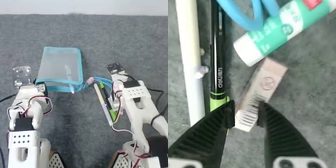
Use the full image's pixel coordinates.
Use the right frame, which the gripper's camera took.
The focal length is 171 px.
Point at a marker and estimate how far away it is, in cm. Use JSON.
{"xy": [217, 64], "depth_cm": 12.5}
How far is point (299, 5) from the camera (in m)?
0.106
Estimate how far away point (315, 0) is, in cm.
10.4
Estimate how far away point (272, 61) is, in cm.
11.8
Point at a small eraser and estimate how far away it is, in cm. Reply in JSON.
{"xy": [263, 85], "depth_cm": 12.1}
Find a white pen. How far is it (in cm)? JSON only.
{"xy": [189, 57], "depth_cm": 12.2}
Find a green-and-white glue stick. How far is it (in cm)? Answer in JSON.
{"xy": [291, 20], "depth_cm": 10.8}
